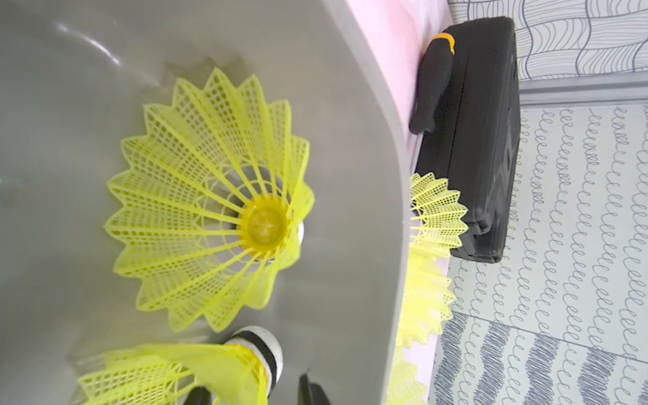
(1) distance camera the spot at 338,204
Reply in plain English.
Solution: Close to 5.9 inches.
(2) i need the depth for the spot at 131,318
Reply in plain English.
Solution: The depth is 4.2 inches.
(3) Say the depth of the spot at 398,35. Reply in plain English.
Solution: I'd estimate 11.9 inches.
